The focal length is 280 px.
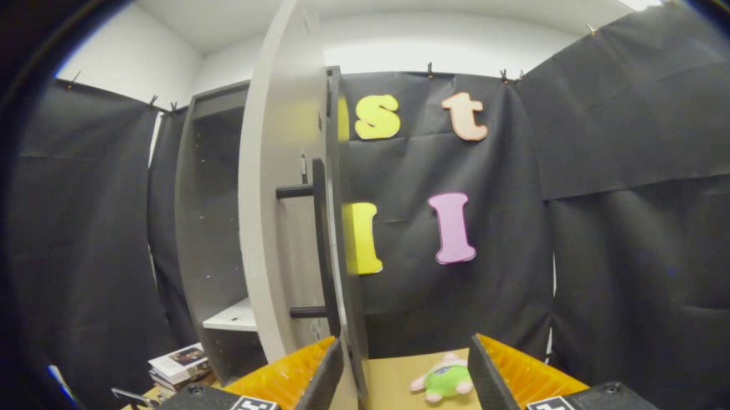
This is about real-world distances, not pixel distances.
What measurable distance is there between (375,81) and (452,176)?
0.622m

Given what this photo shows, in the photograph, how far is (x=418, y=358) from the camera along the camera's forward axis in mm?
845

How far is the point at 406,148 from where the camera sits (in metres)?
1.075

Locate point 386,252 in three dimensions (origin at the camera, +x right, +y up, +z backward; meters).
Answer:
(0.081, -0.206, -1.017)

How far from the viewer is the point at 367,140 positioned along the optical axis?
109.9cm

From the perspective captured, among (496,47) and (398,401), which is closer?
(398,401)

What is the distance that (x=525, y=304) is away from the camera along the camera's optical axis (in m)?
0.902

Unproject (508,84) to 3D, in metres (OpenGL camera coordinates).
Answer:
(0.662, 0.702, -1.066)

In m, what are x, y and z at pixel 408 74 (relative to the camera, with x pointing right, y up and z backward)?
(0.182, 0.711, -1.141)

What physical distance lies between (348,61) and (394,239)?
3.367 ft

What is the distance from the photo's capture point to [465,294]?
0.952 meters

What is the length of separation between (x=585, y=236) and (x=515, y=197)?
1.123 ft

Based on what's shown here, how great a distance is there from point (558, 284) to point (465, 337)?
476 millimetres

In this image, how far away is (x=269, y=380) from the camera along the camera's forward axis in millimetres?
90

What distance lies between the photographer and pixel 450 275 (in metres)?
0.970

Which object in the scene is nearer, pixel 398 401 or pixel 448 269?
pixel 398 401

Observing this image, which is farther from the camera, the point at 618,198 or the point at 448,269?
the point at 448,269

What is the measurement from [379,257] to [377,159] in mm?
444

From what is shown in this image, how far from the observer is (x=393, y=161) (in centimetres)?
107.4

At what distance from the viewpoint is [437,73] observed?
3.683 ft

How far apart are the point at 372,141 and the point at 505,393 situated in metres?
1.095
